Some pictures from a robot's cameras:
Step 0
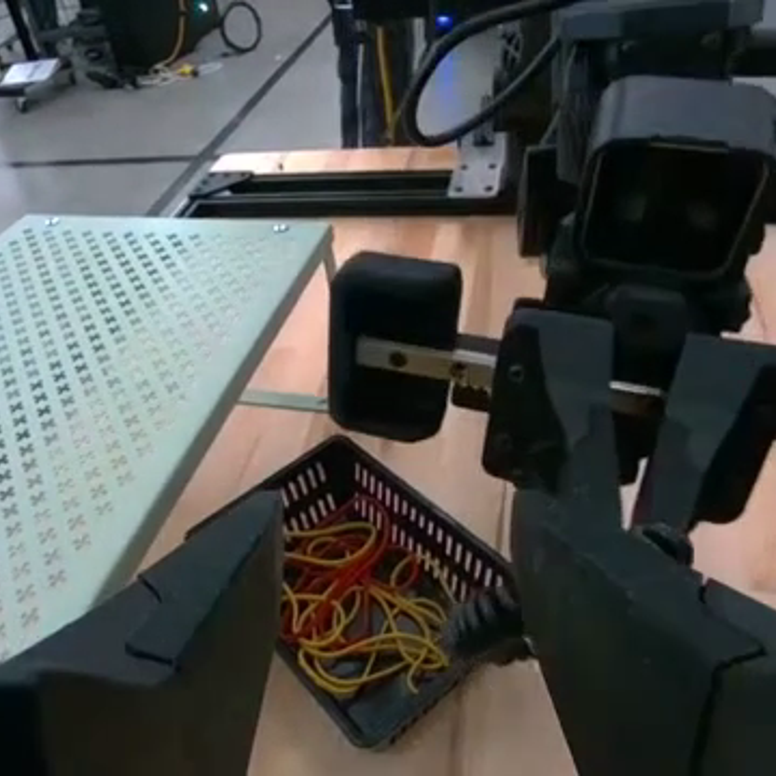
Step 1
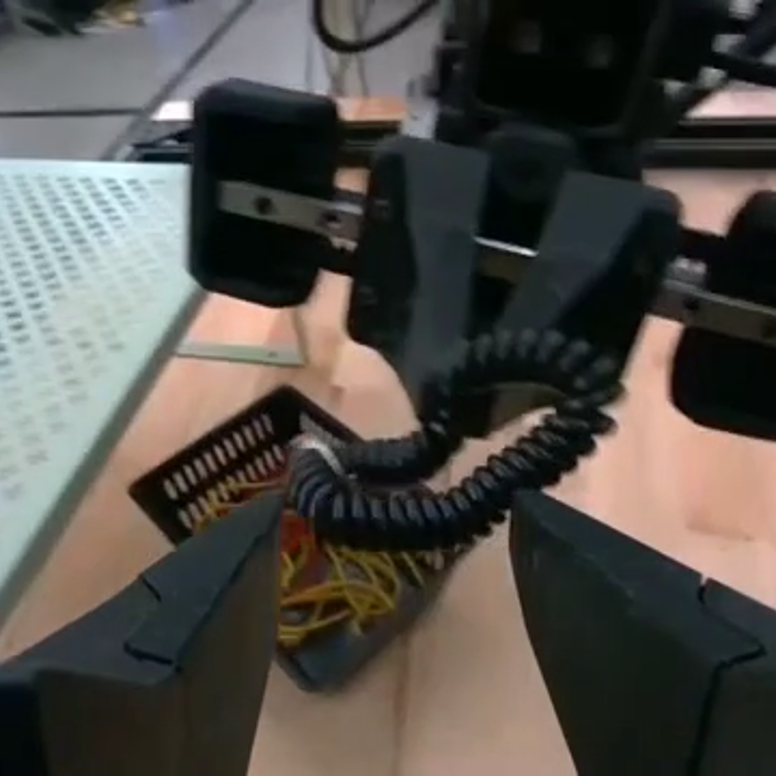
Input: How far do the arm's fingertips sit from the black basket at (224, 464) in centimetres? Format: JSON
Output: {"result_cm": 32.5}
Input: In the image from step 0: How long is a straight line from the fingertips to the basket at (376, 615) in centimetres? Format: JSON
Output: {"result_cm": 29.6}
